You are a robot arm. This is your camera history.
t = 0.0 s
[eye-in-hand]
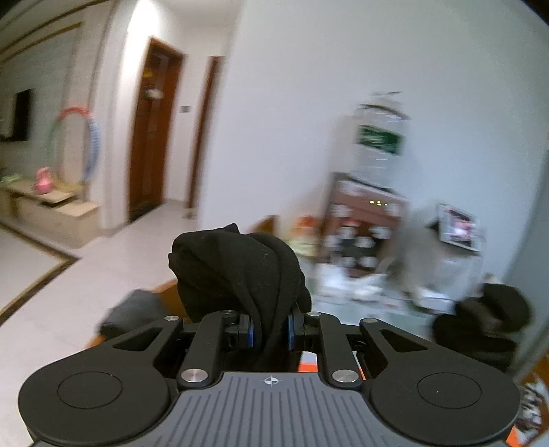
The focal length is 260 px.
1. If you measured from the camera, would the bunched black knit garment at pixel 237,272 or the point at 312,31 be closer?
The bunched black knit garment at pixel 237,272.
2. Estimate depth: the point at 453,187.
98.7 centimeters.
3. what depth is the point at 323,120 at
96.9 centimeters.
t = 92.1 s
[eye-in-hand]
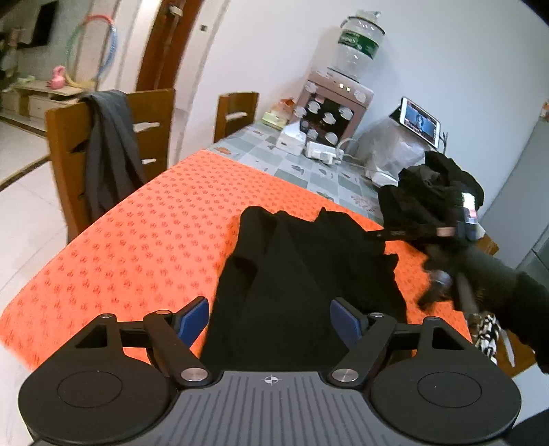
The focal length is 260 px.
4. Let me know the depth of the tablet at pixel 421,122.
78.8 centimeters.
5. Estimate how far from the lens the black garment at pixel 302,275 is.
36.0 centimeters.
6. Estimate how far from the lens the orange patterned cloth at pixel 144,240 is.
34.0 centimeters.
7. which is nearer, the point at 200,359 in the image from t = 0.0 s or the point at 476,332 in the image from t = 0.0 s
The point at 200,359 in the image from t = 0.0 s.
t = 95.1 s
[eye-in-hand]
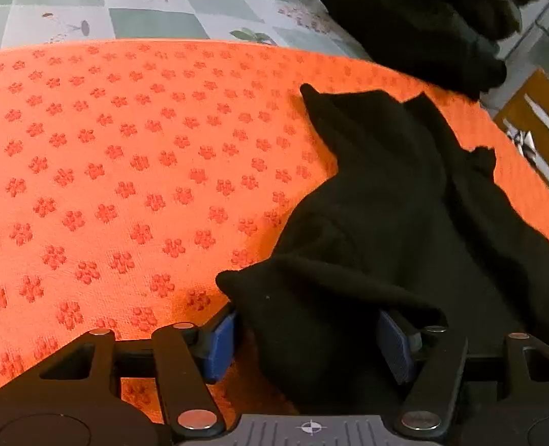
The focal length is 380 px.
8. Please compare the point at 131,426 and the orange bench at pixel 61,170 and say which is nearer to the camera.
The point at 131,426.
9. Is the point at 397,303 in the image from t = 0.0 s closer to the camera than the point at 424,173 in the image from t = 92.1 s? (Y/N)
N.
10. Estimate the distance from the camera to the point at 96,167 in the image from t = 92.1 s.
48.1 centimeters.
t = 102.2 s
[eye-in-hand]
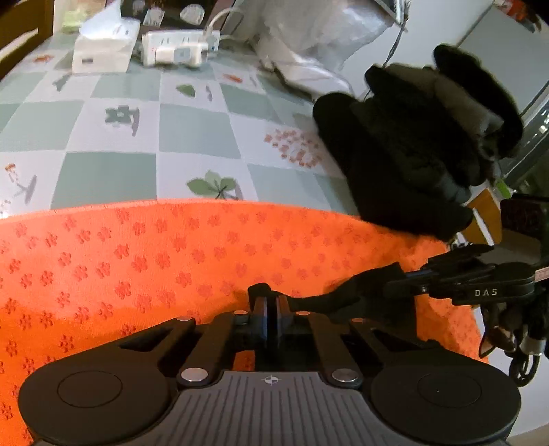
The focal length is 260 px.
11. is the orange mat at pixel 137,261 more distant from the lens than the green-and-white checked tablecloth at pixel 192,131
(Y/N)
N.
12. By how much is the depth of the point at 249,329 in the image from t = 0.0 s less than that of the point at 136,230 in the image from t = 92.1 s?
24.4 centimeters.
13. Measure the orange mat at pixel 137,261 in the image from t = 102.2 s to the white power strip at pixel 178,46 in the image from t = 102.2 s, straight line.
36.3 centimeters.
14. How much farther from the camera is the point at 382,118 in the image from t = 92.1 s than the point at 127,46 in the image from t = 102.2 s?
84.6 centimeters.
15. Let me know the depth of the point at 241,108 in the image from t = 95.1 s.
27.7 centimeters.
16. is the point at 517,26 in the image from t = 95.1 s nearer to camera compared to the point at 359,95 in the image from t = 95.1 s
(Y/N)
N.
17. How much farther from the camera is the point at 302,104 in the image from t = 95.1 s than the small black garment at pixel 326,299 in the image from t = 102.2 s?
9.9 centimeters.
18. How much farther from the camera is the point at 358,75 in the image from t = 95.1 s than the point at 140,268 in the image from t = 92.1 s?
10.7 centimeters.
